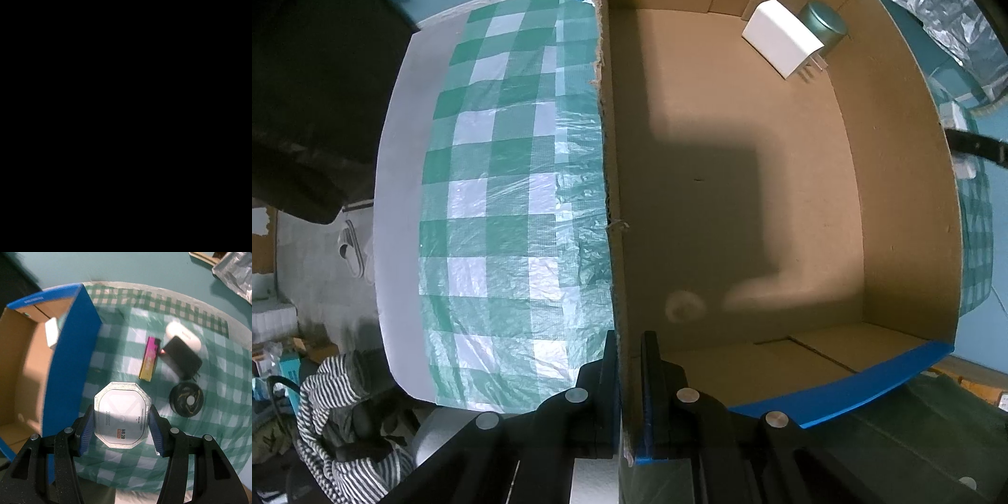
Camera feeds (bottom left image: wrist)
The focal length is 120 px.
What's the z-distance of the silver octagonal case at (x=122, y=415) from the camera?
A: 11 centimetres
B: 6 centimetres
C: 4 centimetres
A
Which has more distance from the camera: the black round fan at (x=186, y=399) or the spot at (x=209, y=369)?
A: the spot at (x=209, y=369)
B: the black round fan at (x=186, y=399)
A
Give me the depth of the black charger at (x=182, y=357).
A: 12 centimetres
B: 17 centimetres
B
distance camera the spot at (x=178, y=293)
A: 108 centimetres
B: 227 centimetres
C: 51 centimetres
C
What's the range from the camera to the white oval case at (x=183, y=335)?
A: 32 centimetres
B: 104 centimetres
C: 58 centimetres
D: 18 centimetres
D
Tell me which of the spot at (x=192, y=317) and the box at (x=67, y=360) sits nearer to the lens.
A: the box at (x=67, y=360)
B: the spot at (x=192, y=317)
A
